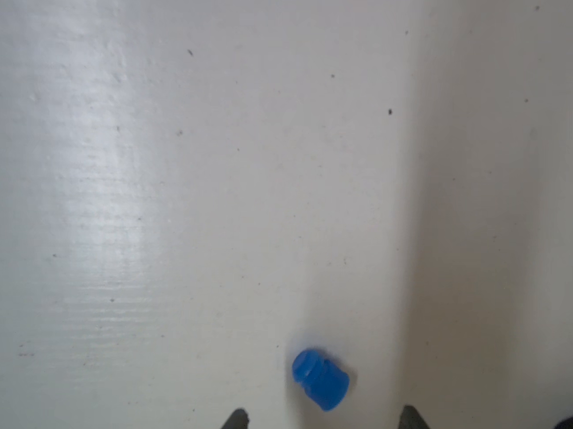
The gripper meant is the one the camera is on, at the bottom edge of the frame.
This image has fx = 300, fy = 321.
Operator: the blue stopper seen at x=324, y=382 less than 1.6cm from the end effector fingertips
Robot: no
